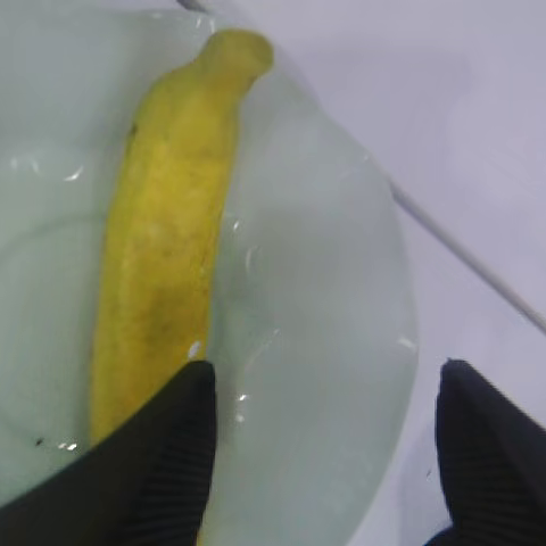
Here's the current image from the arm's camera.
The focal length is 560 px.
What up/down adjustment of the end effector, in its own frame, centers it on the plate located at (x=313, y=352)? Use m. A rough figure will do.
down: 0.05 m

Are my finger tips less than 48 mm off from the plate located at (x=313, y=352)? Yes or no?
no

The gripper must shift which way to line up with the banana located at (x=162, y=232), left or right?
left

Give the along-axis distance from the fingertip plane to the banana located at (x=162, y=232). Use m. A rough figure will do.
0.08 m

